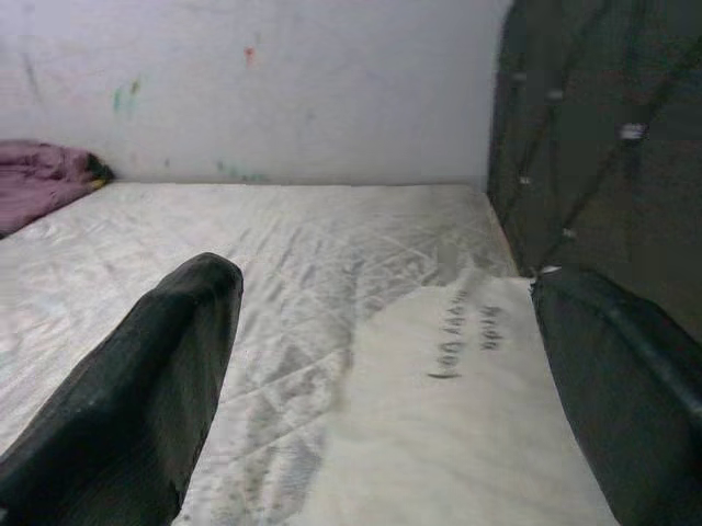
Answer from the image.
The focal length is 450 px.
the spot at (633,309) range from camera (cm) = 7.5
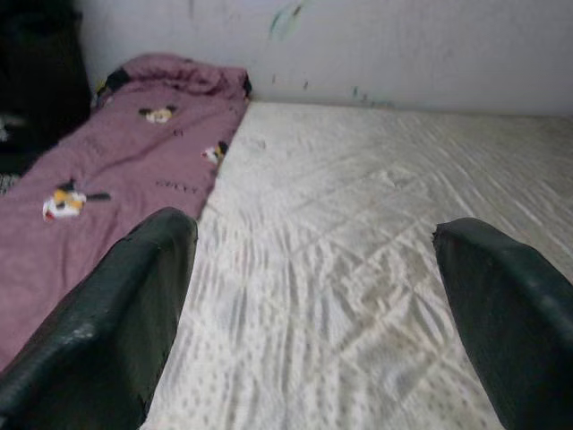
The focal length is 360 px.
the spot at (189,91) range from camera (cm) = 126.4
